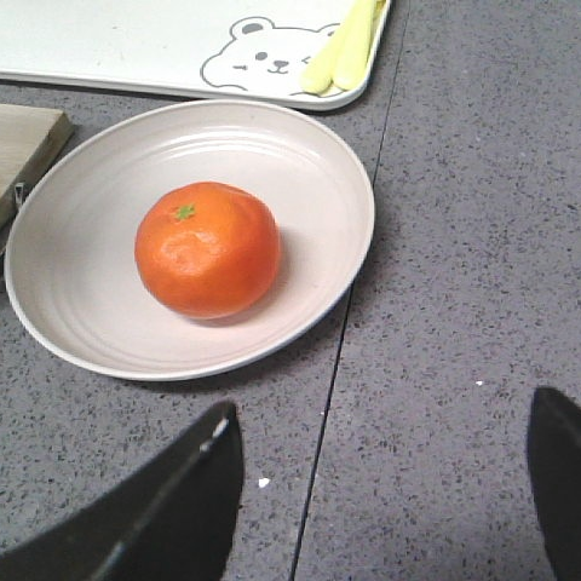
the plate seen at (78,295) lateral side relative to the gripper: Left
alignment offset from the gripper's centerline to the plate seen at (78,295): Left: 171 millimeters, down: 55 millimeters
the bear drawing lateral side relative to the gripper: Left
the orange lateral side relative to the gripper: Left
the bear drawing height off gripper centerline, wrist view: Up: 64 millimeters
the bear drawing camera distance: 454 millimeters
